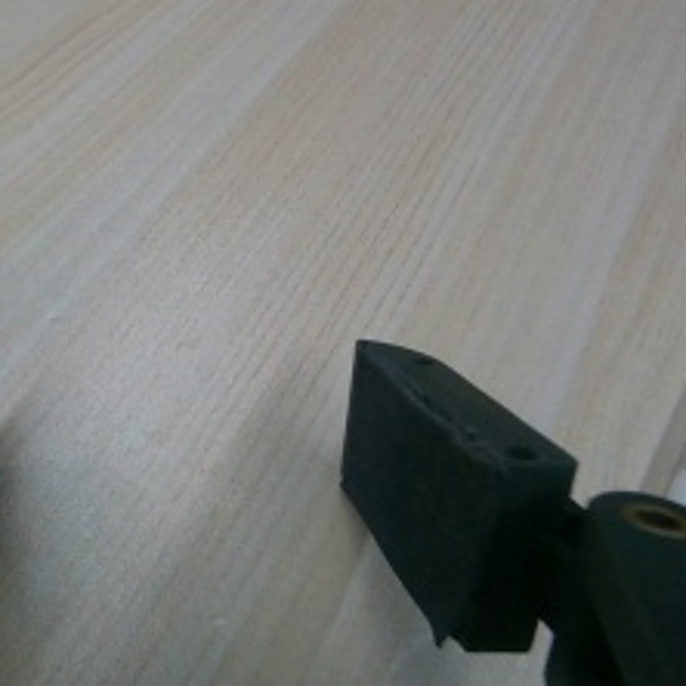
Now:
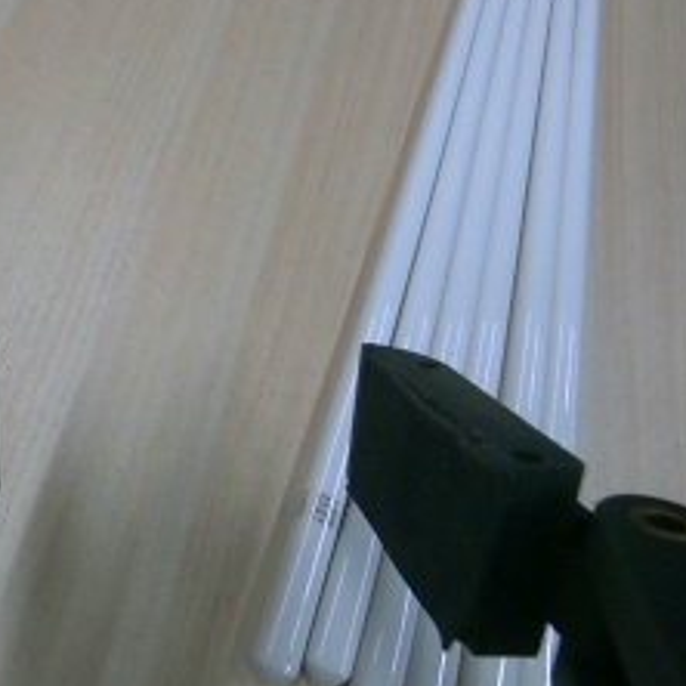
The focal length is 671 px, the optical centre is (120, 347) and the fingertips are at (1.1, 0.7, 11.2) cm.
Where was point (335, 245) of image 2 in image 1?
out of view
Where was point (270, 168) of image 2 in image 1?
[632, 149]
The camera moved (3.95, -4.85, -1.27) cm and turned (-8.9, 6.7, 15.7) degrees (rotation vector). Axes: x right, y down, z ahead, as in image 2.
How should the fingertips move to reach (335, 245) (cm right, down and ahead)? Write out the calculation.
Match in image 1: out of view, so can't triangulate
Estimated depth ≈ 15.1 cm
Right of the camera = (x − centre x) × depth / focal length = (335 − 120) × 15.1 / 671 = 4.8 cm
Down from the camera = (y − centre y) × depth / focal length = (245 − 347) × 15.1 / 671 = -2.3 cm
From the fingertips = (right, down, depth) − fingertips = (4.8, -2.3, 15.1) − (1.1, 0.7, 11.2) = (3.7, -3.0, 3.9) cm
Between the fingers? no
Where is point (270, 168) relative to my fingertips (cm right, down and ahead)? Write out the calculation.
Match in image 1: (632, 149)
Lens distortion: small
Without the rotation = (632, 149) rotated by (8.9, -6.7, -15.7) degrees = (466, -74)
Parallax in y = -74 − 168 = -242 px
Pixels from centre = -74 − 347 = -421 px
Depth = (focal length × move down − pixels from centre × move ahead) / parallax = (671 × (-4.85) − (-421) × (-1.27)) / (-242) = (-3254.35 − 534.67) / (-242) = -3789.02 / (-242) = 15.7 cm
Right of the camera = (x − centre x) × depth / focal length = (270 − 120) × 15.7 / 671 = 3.5 cm
Down from the camera = (y − centre y) × depth / focal length = (168 − 347) × 15.7 / 671 = -4.2 cm
From the fingertips = (right, down, depth) − fingertips = (3.5, -4.2, 15.7) − (1.1, 0.7, 11.2) = (2.4, -4.9, 4.5) cm
Between the fingers? no
